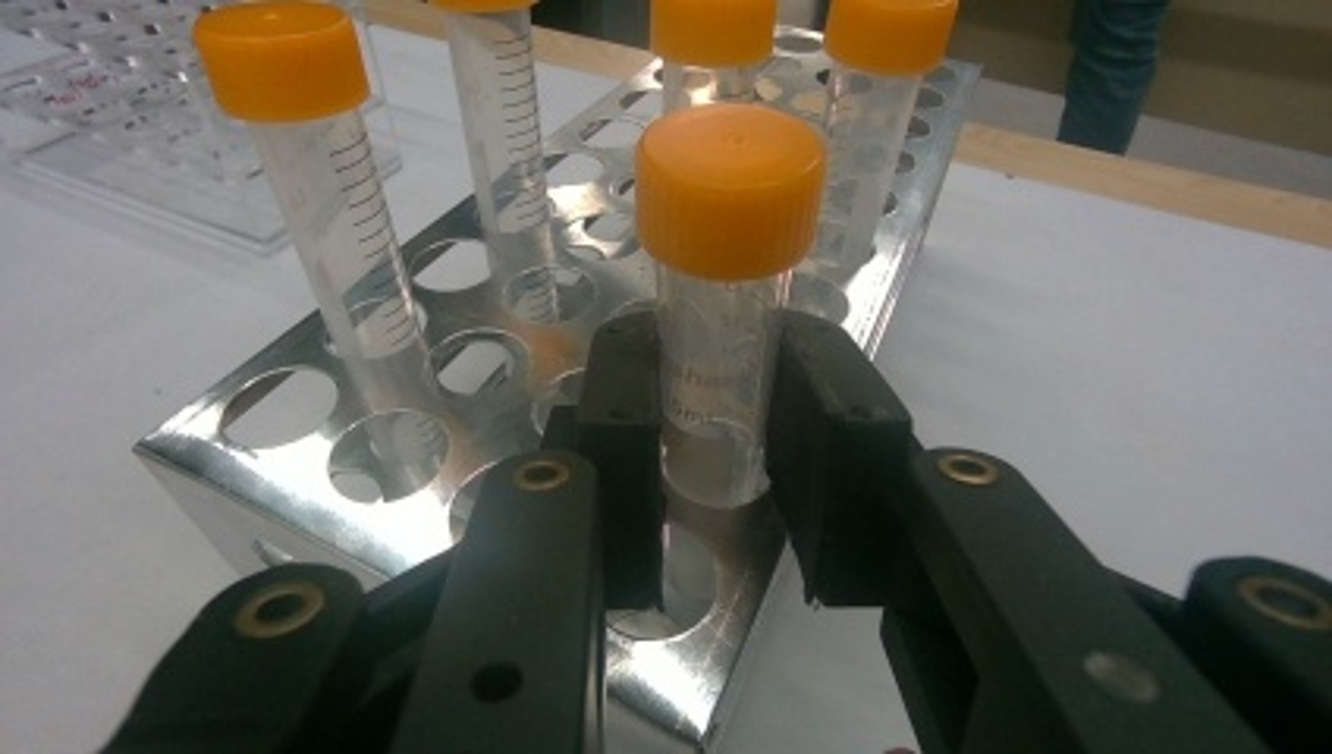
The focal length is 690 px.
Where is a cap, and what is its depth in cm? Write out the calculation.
Location: (884, 36)
Edge pixels: (824, 37), (947, 37)
Span in pixels = 947 − 824 = 123 px
Actual span ≈ 2.0 cm
Depth = focal length × actual span ÷ span in pixels = 690 × 2.0 ÷ 123 = 11.2 cm
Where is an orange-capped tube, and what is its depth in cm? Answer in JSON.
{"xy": [727, 174], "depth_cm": 6.1}
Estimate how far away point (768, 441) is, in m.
0.10
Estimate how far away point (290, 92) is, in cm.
9.4
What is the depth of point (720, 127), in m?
0.07
